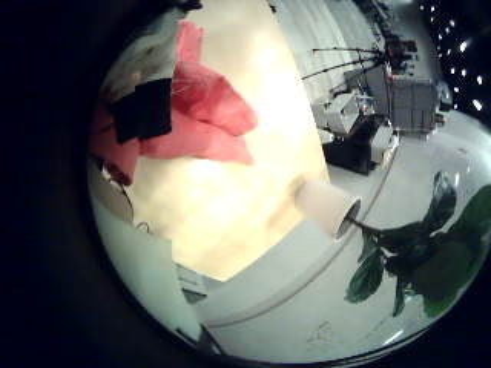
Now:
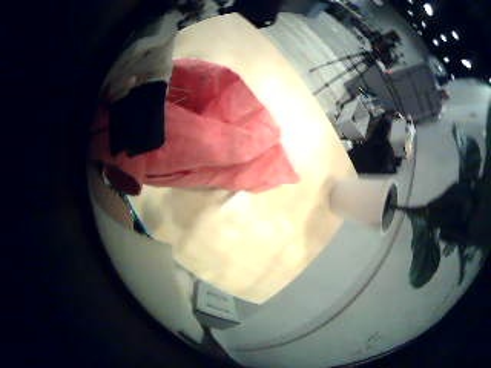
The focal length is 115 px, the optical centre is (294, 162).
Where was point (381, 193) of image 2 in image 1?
[343, 207]
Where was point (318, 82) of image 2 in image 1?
[318, 64]
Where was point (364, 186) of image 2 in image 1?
[329, 195]
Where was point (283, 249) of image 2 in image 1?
[244, 237]
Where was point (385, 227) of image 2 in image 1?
[339, 235]
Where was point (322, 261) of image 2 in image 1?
[283, 243]
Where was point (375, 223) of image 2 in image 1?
[330, 232]
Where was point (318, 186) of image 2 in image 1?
[285, 184]
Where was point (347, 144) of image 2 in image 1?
[328, 137]
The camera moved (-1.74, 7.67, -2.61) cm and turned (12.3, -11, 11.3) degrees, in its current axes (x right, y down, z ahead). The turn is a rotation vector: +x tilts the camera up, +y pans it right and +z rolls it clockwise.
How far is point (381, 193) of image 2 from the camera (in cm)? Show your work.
Match in image 1: (343, 207)
Lens distortion: too large to triangulate
Depth: about 27.5 cm
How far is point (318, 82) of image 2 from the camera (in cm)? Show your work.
Match in image 1: (318, 64)
Lens distortion: too large to triangulate
Depth: about 145.9 cm
